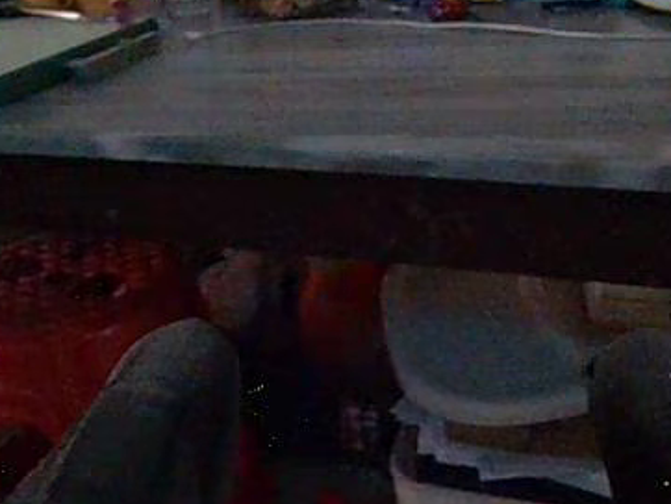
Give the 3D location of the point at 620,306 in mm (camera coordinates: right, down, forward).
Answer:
(357, 69, 924)

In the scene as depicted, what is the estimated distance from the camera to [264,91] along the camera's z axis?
22.51 inches

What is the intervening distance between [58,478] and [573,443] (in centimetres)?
82.8

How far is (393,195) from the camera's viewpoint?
1.531 ft

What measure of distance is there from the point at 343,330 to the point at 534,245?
1.934ft

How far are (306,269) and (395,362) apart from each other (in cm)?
19.8

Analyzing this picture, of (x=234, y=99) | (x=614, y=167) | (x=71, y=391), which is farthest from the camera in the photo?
(x=71, y=391)

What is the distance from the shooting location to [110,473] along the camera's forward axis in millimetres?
66

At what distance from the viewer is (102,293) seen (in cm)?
79.9

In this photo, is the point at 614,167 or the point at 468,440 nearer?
the point at 614,167

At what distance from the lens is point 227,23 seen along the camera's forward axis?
2.700 feet

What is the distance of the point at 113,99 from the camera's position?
22.73 inches

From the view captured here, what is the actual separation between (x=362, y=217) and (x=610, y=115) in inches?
6.83

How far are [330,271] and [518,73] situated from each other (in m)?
0.472

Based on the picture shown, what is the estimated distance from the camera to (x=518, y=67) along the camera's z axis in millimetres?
610

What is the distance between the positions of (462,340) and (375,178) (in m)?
0.511

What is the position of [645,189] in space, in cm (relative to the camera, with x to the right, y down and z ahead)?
(17.7, -3.5, 42.3)

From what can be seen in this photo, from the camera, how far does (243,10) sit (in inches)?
33.78

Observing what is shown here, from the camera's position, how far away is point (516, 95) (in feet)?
1.763

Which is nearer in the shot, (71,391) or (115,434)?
(115,434)

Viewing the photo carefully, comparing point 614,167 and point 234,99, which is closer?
point 614,167

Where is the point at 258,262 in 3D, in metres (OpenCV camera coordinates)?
(-0.103, 0.015, 1.024)

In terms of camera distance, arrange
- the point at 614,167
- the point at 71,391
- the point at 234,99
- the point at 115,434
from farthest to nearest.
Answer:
the point at 71,391, the point at 234,99, the point at 614,167, the point at 115,434
